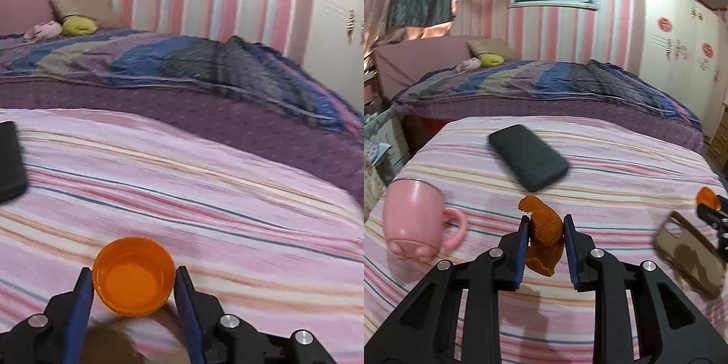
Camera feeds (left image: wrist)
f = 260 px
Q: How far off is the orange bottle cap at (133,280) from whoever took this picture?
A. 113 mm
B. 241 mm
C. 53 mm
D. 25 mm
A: A.
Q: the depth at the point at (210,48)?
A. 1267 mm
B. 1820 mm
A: A.
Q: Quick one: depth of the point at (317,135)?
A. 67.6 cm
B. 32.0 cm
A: A.
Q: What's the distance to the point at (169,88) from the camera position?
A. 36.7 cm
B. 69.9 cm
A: B.
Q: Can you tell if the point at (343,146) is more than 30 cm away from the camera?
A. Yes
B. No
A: A.
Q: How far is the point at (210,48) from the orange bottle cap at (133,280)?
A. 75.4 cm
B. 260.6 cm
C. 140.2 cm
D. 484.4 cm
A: C.
